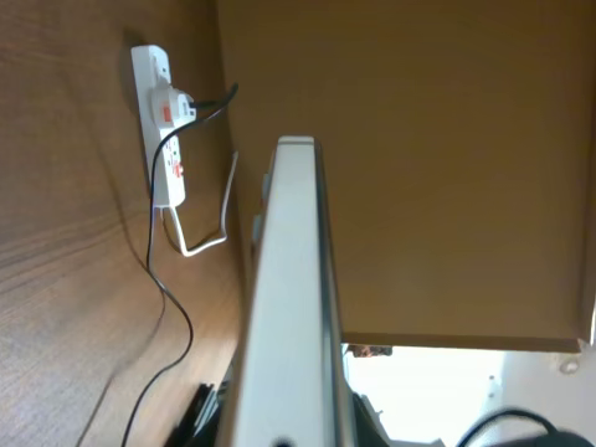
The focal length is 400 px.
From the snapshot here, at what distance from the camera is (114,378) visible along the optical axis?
1.429 ft

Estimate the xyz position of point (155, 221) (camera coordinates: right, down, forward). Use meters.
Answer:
(-0.192, -0.002, 0.545)

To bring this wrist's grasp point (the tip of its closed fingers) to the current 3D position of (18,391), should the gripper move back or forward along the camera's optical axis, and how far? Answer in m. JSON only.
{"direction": "forward", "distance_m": 0.212}

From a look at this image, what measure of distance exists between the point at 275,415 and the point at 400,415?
308.5cm

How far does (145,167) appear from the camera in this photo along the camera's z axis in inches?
20.59

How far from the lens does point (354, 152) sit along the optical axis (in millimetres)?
866

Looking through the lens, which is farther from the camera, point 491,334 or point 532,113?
point 491,334

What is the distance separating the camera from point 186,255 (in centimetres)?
63.7

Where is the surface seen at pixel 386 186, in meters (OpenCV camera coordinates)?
(0.192, -0.079, 0.873)

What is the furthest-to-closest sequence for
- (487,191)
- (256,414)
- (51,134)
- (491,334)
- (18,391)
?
(491,334)
(487,191)
(51,134)
(18,391)
(256,414)

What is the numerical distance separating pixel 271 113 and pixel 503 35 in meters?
0.482

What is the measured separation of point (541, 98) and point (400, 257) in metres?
0.426

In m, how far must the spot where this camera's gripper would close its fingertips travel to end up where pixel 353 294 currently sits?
0.883

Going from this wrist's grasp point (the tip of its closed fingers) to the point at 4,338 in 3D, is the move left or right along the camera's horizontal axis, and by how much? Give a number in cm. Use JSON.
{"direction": "left", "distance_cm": 21.8}

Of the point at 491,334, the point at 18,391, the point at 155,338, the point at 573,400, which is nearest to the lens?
the point at 18,391

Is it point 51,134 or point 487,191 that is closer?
point 51,134

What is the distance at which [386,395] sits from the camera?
2.742m

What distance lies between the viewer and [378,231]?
0.904 m

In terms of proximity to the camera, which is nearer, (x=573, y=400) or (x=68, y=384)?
(x=68, y=384)

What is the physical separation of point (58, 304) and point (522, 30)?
87.4cm

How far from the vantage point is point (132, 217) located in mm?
487

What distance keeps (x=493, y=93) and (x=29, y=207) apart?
0.803 metres

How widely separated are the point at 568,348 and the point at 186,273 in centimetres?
84.9

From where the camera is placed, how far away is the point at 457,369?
2625 mm

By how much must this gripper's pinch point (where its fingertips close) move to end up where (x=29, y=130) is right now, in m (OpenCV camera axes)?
(-0.221, -0.110, 0.235)

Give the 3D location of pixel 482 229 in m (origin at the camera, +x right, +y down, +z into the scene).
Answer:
(0.397, 0.012, 0.865)

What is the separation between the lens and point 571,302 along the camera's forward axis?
874 mm
